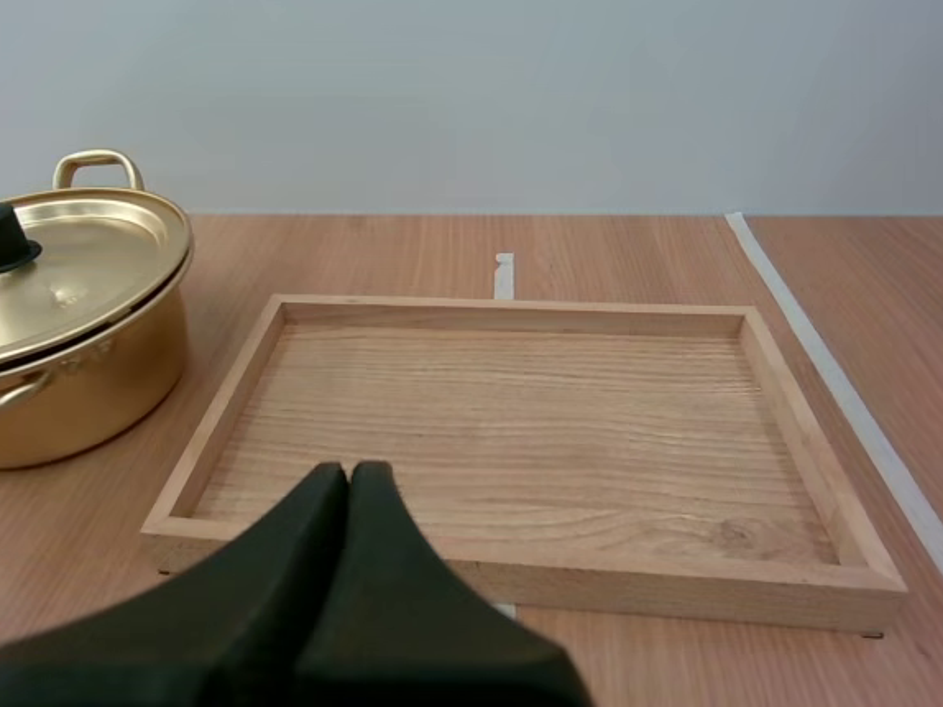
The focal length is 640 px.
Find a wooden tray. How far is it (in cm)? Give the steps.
Location: (628, 459)
Opposite edges: (202, 419), (844, 473)
Size in the image = √((844 − 202)² + (473 − 419)²) = 644 px
Real size ≈ 25.9 cm
Depth = focal length × real size / size in the image = 640 × 25.9 / 644 = 25.7 cm
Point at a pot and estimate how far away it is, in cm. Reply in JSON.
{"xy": [33, 349], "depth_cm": 24.3}
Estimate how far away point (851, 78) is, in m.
0.393
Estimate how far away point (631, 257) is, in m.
0.416
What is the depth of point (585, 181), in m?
0.453
